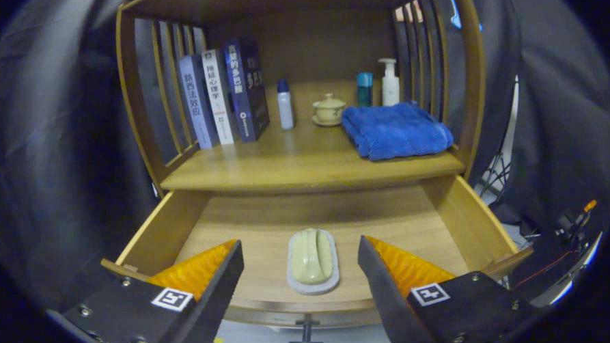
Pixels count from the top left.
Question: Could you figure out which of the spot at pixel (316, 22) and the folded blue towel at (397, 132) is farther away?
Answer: The spot at pixel (316, 22) is further away.

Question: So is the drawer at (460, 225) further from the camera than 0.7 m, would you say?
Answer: No

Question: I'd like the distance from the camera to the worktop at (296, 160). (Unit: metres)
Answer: I'd estimate 0.395 m.

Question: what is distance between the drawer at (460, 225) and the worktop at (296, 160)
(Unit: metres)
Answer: It comes to 0.319 m.

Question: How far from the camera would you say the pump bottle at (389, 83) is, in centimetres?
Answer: Roughly 49.1 cm.

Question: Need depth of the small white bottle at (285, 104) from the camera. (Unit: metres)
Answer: 0.511 m, roughly.

